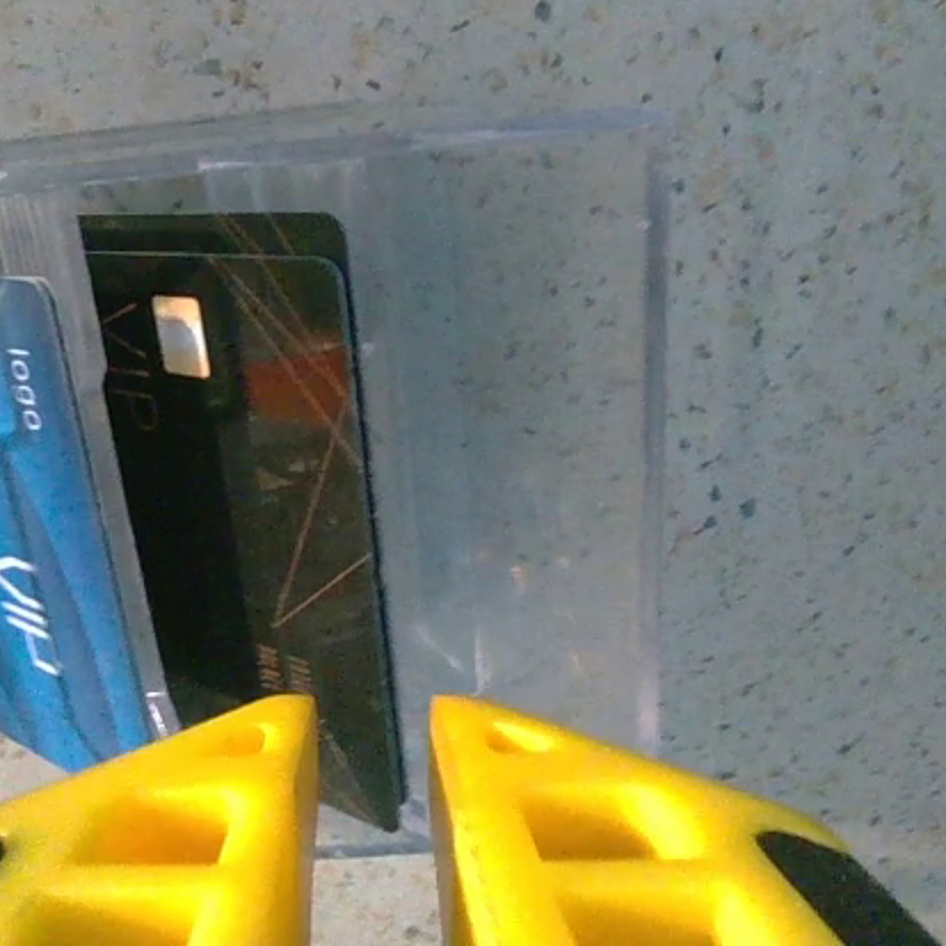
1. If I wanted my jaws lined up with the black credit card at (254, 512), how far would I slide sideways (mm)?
16mm left
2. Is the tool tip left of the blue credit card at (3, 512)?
no
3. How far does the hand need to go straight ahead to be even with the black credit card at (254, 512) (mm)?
34mm
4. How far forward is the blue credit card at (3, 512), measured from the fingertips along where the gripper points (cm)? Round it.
4cm
